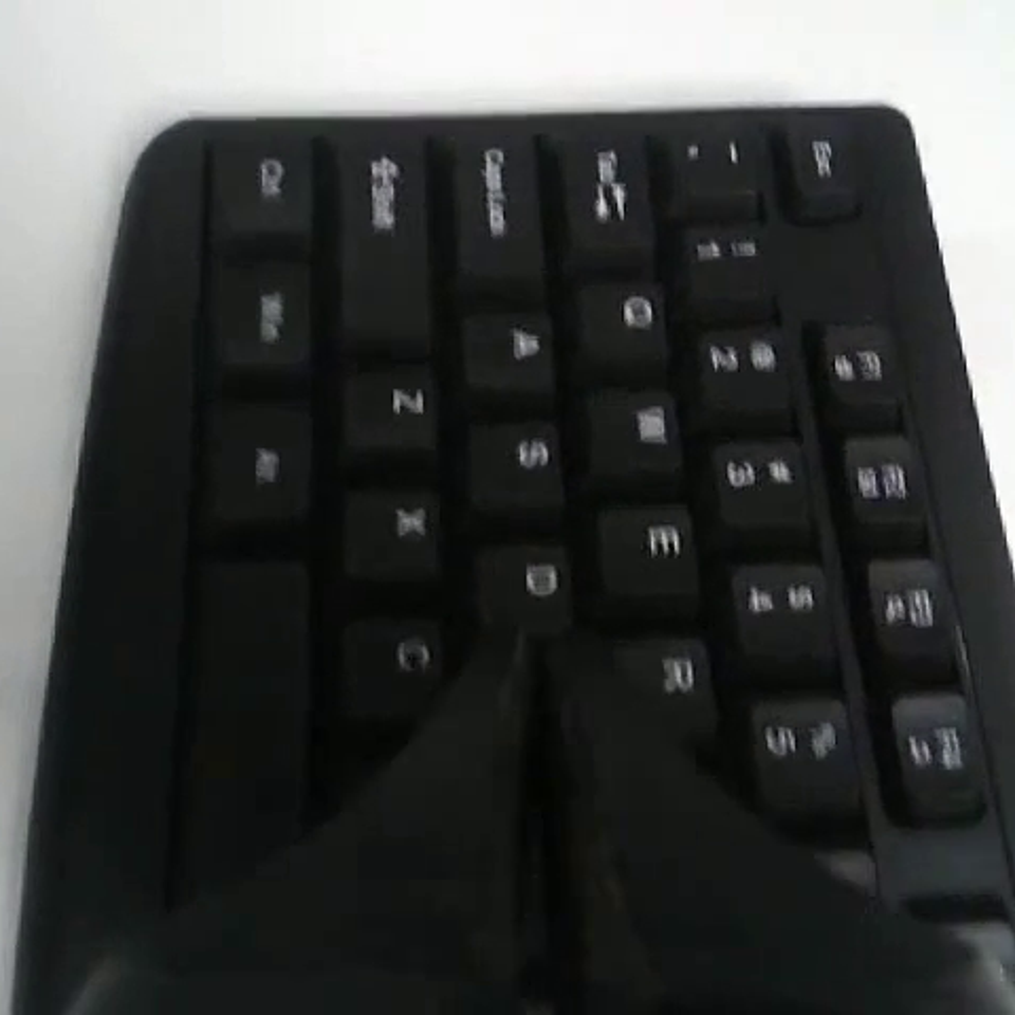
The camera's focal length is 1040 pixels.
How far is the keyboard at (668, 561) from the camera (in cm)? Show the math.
Real size ≈ 14.2 cm
Edges: (66, 561), (1007, 561)
Apparent size = 1007 − 66 = 941 px
Distance from the camera = focal length × real size ÷ apparent size = 1040 × 14.2 ÷ 941 = 15.7 cm
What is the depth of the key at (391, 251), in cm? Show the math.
Real size ≈ 1.4 cm
Edges: (340, 252), (427, 251)
Apparent size = √((427 − 340)² + (252 − 251)²) = 87 px
Distance from the camera = focal length × real size ÷ apparent size = 1040 × 1.4 ÷ 87 = 16.7 cm
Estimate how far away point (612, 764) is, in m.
0.084
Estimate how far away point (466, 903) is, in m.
0.062
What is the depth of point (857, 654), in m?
0.153
